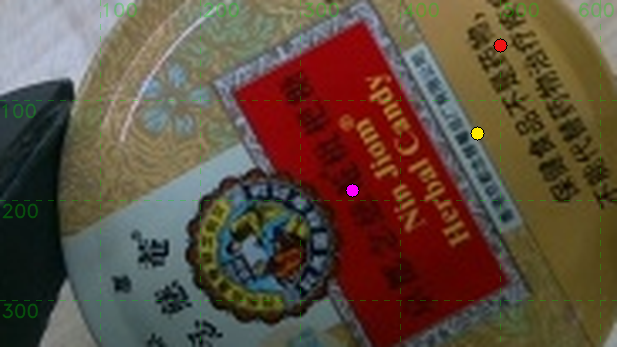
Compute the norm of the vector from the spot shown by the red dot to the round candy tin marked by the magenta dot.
2 cm

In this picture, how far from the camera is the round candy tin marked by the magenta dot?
8 cm

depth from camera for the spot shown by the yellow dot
8 cm

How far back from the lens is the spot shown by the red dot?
8 cm

